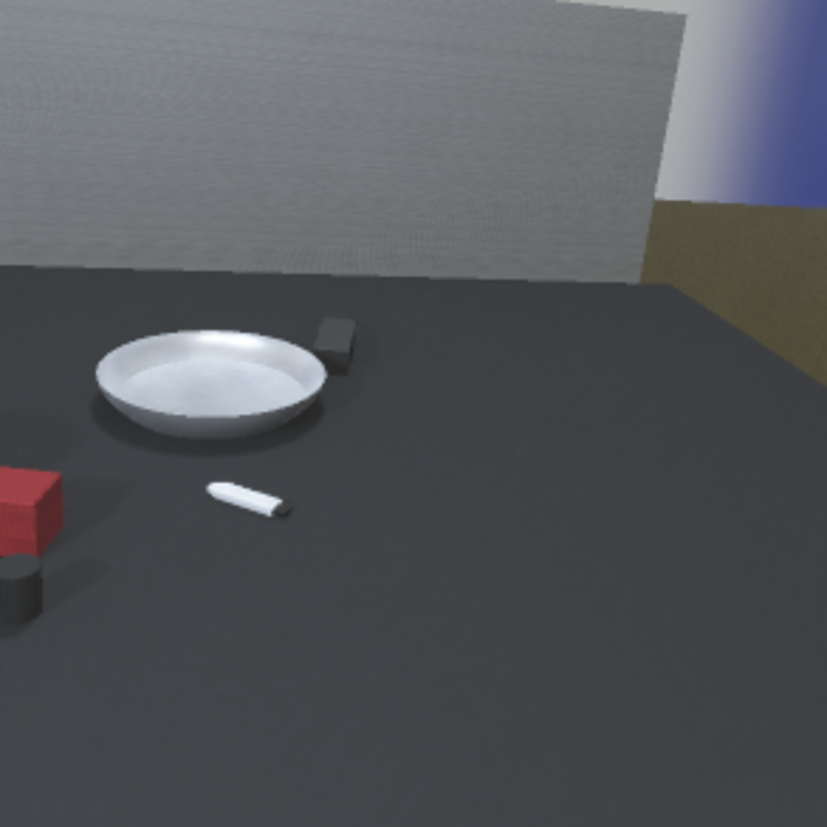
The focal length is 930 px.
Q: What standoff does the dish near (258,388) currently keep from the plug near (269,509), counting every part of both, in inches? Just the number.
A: 1.8
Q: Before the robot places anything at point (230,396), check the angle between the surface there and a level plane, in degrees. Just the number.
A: 0
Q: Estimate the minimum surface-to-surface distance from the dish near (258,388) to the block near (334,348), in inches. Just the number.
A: 0.6
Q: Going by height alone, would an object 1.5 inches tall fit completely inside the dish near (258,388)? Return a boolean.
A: false
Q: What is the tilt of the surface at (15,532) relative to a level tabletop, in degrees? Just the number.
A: 90
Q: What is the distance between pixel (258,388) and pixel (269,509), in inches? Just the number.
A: 6.1
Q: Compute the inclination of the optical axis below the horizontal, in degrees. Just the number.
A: 25
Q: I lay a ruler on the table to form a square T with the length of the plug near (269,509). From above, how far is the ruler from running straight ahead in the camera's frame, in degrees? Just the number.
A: 24
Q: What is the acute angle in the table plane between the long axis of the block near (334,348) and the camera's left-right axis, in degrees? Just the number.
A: 89
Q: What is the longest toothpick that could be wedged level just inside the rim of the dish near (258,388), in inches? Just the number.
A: 5.6
